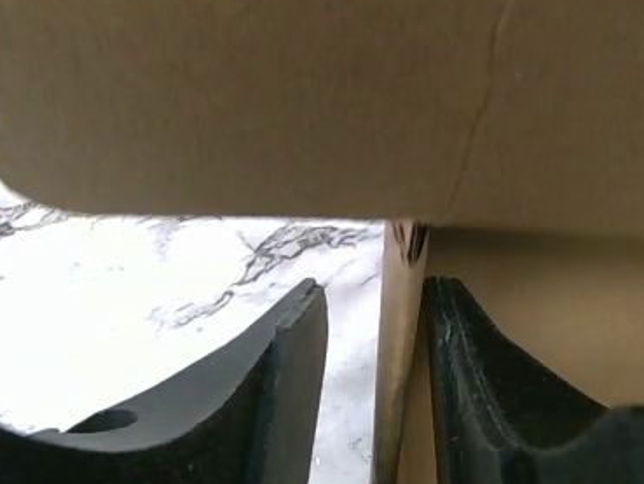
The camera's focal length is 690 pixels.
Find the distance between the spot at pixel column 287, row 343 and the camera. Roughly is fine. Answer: Close to 4 inches.
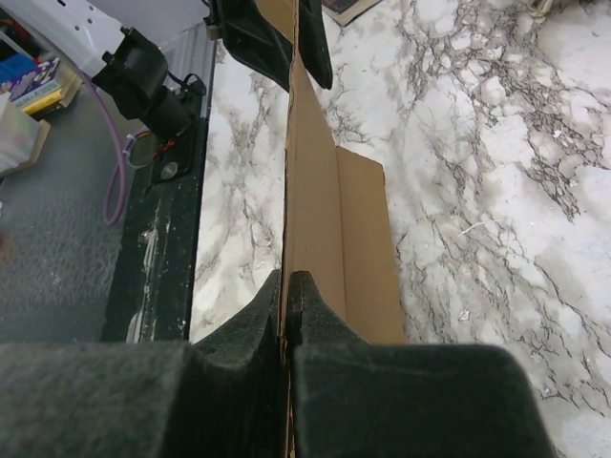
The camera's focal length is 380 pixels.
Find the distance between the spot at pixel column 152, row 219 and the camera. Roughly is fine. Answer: Close to 20 inches.
